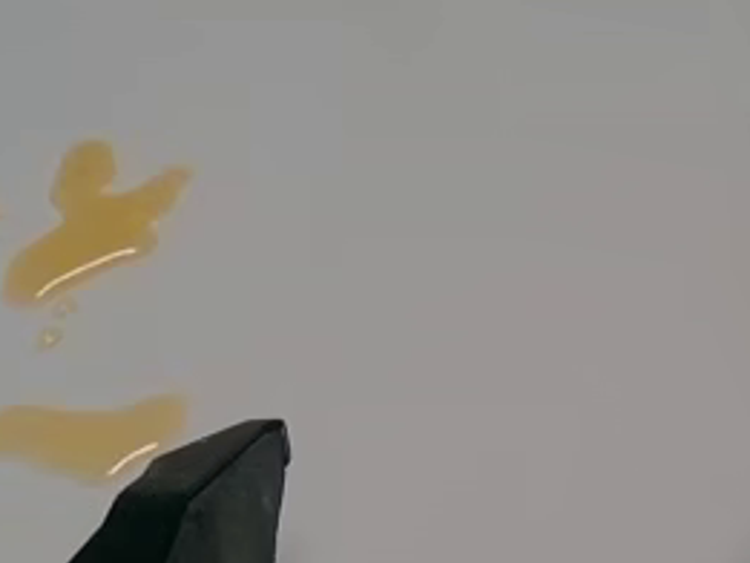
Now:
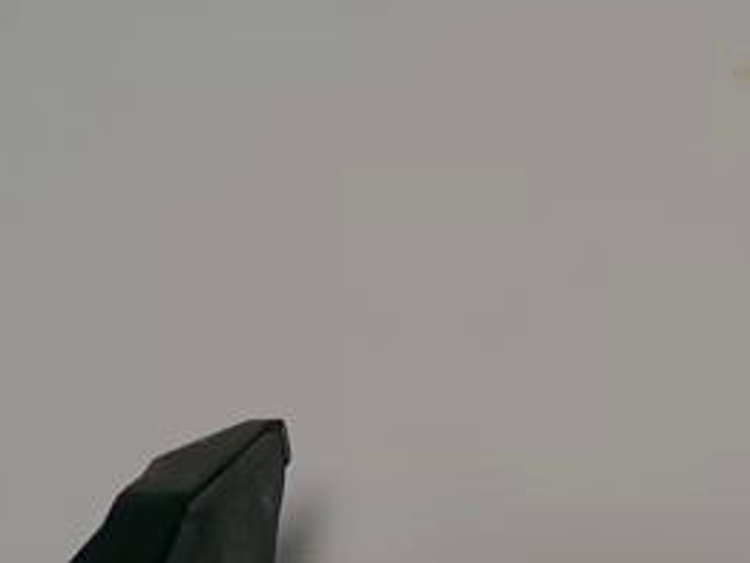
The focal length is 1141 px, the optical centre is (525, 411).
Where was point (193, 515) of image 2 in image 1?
on the gripper
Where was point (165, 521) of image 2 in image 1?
on the gripper
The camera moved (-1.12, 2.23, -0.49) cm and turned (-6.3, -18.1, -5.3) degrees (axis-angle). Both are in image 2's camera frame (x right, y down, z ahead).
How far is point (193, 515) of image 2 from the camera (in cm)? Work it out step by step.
In image 1: it moves with the camera, so can't triangulate
Estimated depth ≈ 9.7 cm
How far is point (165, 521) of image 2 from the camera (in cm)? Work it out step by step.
In image 1: it moves with the camera, so can't triangulate
Estimated depth ≈ 9.5 cm
